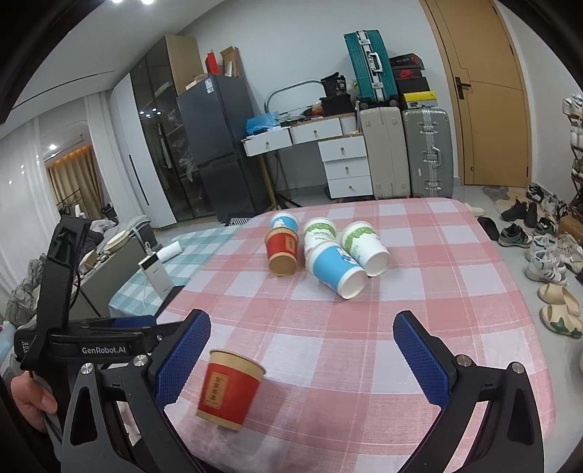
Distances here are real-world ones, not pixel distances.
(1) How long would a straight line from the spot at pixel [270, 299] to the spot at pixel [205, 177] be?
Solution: ~223 centimetres
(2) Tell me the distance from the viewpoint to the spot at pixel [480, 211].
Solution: It's 144 centimetres away.
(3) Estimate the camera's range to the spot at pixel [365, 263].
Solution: Estimated at 35 centimetres.
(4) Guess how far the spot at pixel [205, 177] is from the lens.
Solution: The depth is 220 centimetres.
